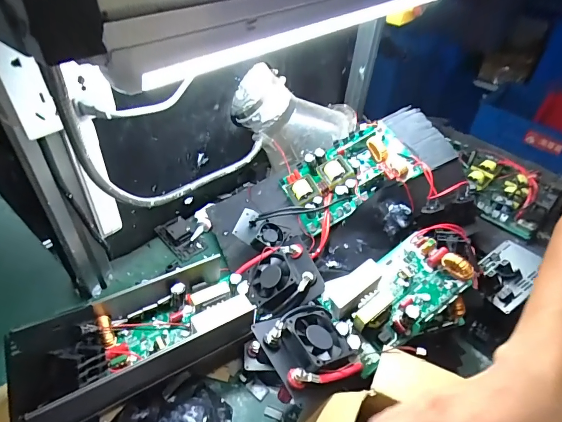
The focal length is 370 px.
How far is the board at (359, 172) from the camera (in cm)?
59.4
